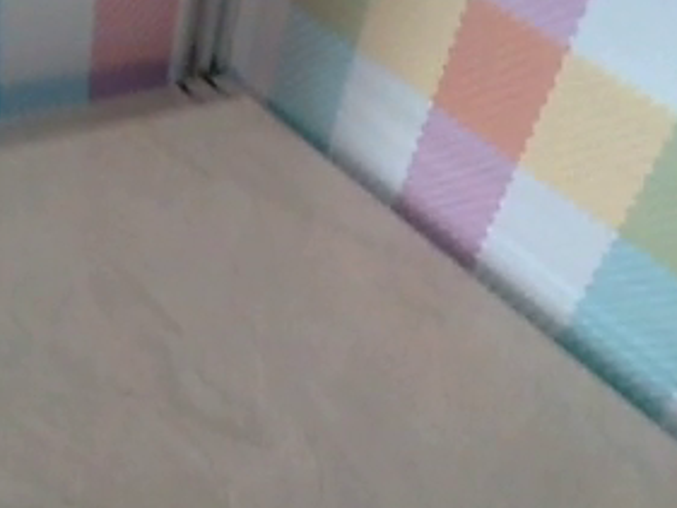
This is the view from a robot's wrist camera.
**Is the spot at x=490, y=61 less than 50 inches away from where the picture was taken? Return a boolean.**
true

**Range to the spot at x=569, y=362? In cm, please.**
about 64.9 centimeters

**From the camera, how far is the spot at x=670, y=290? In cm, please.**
about 62.0 centimeters

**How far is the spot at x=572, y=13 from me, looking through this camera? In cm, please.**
about 63.0 centimeters

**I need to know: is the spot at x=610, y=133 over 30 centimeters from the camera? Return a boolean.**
true

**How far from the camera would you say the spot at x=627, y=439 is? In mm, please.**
about 600 millimeters

